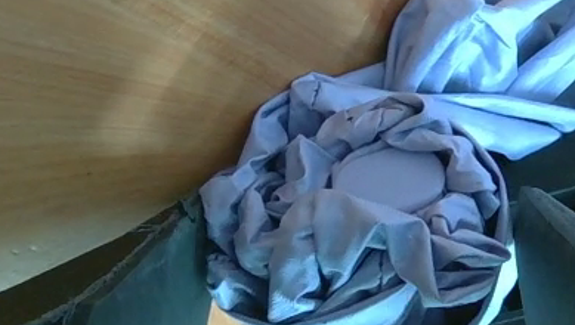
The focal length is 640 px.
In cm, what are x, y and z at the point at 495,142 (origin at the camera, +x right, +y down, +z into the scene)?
(6.1, -0.6, 18.0)

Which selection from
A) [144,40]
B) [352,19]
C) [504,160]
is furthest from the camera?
[504,160]

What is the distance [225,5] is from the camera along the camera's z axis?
11.7cm

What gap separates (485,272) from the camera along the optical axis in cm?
13.5

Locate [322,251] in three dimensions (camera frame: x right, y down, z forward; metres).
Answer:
(0.007, 0.018, 0.128)

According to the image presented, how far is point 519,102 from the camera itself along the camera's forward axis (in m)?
0.18

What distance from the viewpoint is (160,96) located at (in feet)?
0.39

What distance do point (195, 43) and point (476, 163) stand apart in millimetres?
67

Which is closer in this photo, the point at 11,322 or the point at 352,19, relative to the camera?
the point at 11,322

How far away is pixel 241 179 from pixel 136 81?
0.04m

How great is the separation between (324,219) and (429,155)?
32mm

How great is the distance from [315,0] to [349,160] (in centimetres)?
3.6

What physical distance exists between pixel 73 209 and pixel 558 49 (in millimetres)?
140

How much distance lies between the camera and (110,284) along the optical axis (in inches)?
3.65

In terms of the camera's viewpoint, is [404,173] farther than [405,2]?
No

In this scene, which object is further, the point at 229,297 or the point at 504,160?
the point at 504,160

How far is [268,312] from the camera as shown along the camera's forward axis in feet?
0.45

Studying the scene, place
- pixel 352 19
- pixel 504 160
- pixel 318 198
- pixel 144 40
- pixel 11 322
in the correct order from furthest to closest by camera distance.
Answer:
pixel 504 160 > pixel 352 19 > pixel 318 198 > pixel 144 40 > pixel 11 322

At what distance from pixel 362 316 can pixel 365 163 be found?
0.03 metres

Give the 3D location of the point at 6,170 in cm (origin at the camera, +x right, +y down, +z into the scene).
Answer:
(-4.3, 0.1, 10.5)

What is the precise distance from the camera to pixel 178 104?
12.5 cm

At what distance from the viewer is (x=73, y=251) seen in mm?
130

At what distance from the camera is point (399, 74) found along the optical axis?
0.531 feet
